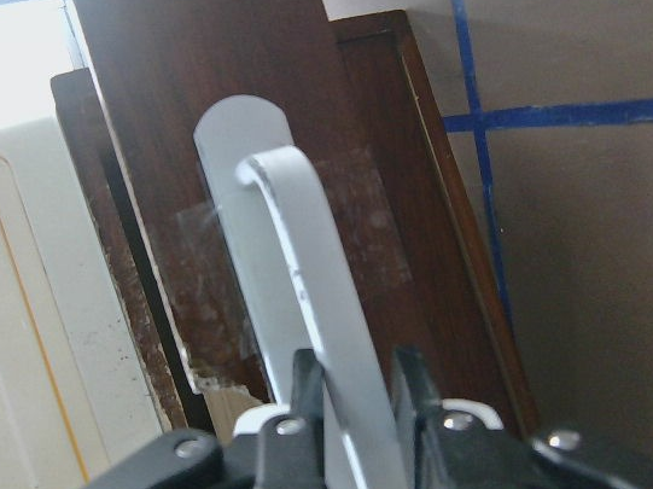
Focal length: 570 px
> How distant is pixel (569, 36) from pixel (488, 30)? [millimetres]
51mm
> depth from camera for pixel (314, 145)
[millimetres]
176mm
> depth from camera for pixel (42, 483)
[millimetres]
262mm
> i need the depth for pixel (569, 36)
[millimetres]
238mm
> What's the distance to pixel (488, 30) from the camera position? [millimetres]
280mm
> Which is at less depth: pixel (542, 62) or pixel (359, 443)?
pixel (359, 443)
